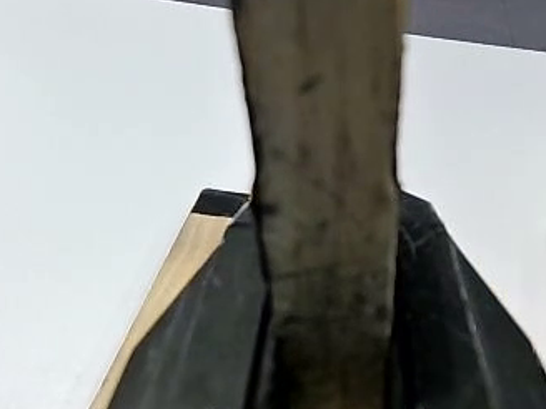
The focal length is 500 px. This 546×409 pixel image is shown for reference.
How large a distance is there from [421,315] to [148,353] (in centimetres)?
3.2

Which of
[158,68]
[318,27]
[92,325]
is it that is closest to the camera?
[318,27]

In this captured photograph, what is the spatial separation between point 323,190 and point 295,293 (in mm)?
13

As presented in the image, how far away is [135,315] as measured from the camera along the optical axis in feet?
0.651

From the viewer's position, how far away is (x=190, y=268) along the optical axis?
0.192 metres

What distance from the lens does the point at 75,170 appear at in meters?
0.269

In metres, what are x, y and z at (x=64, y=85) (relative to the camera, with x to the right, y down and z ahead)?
(-0.130, -0.076, 0.340)

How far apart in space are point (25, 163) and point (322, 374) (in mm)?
252

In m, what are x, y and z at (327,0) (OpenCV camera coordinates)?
(0.004, -0.017, 0.040)

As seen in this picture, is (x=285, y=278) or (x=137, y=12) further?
(x=137, y=12)

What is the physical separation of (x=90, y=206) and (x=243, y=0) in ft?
0.726

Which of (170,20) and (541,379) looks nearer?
(541,379)

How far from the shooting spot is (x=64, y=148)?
28.5cm

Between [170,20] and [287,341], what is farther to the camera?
[170,20]

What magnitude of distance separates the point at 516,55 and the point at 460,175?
18.9 centimetres

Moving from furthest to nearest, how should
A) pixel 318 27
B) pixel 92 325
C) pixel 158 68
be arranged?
1. pixel 158 68
2. pixel 92 325
3. pixel 318 27

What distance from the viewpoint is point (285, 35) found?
0.042 m

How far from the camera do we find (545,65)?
36.7 cm

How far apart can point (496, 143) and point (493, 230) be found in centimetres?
8.1

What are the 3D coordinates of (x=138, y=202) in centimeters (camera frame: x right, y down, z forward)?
(-6.1, -0.2, 24.8)

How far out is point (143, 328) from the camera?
17.7 centimetres

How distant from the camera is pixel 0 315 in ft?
0.667

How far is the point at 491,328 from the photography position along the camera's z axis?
0.192ft
